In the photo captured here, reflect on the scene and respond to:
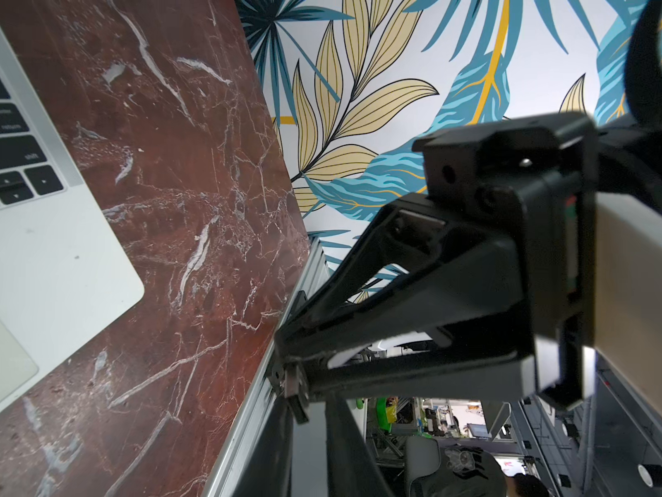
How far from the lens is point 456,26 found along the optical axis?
52.9 centimetres

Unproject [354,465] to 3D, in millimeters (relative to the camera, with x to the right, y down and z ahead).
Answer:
(5, 45, 63)

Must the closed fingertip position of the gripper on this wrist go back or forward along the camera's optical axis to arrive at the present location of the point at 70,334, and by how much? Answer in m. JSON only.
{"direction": "forward", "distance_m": 0.078}

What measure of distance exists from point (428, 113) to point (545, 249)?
0.592 meters

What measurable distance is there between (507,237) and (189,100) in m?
0.385

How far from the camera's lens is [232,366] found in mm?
342

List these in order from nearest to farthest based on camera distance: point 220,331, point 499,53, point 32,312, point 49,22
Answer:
point 32,312 < point 49,22 < point 220,331 < point 499,53

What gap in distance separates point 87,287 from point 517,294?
251 mm

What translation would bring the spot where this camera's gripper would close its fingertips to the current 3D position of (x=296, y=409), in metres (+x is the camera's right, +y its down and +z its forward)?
(-0.004, -0.001, -0.005)

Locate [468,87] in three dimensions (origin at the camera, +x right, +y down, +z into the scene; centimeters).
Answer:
(26.7, -29.6, 56.7)

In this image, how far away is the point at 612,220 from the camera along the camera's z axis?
0.087 meters

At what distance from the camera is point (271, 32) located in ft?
1.876

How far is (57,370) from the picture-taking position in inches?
6.73

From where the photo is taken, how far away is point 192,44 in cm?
36.3

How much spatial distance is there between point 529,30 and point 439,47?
0.146 metres

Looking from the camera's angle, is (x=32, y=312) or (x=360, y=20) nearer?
(x=32, y=312)

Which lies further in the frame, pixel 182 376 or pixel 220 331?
pixel 220 331

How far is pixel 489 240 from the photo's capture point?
83 mm

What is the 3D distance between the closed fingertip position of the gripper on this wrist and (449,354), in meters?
0.050

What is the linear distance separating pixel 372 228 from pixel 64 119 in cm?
24.8

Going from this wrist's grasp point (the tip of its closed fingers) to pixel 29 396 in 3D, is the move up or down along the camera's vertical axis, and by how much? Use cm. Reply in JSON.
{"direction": "down", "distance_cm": 3.4}

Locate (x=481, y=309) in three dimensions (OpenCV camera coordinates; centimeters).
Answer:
(4.4, 1.7, 8.7)

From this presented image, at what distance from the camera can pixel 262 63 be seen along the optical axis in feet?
1.969

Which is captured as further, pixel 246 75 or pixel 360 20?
pixel 360 20

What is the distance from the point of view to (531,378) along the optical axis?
9.7 cm

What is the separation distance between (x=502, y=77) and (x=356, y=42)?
0.932 ft

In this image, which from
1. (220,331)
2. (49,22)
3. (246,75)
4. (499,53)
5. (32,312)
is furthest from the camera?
(499,53)
